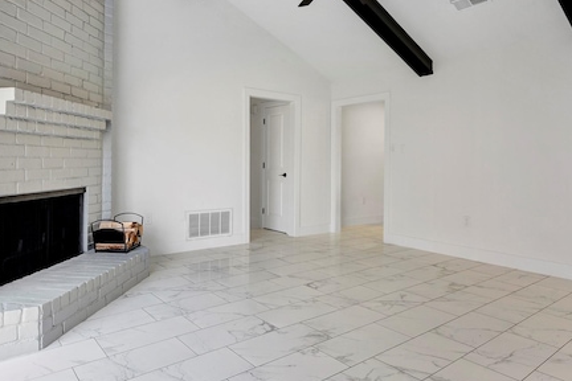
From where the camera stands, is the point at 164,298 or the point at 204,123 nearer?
the point at 164,298

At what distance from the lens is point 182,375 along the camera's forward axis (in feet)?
7.31

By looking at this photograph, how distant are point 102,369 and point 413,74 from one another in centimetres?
493

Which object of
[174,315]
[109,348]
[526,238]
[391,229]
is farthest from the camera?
[391,229]

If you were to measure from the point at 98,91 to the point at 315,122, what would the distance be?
3375mm

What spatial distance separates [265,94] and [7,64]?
135 inches

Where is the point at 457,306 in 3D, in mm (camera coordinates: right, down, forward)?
(1372, 923, 3466)

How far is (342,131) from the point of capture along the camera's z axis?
281 inches

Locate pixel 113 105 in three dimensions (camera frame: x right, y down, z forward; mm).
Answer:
(-1898, -938, 4250)

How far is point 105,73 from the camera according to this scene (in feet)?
13.2

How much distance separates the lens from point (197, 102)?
497cm

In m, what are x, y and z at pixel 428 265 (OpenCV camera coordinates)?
(1.59, 0.83, 4.78)

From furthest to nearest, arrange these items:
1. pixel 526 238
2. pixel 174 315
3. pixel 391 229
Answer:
1. pixel 391 229
2. pixel 526 238
3. pixel 174 315

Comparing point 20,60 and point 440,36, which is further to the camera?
point 440,36

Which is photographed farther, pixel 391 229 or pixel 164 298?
pixel 391 229

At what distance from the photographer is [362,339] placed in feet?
9.04

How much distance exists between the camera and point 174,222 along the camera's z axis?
4881 mm

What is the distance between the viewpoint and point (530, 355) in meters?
2.65

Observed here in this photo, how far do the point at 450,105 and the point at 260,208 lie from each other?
3.31 m

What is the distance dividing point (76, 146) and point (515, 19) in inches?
178

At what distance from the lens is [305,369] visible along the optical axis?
7.65 feet

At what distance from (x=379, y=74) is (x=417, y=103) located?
741 mm

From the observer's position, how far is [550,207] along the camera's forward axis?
14.6ft
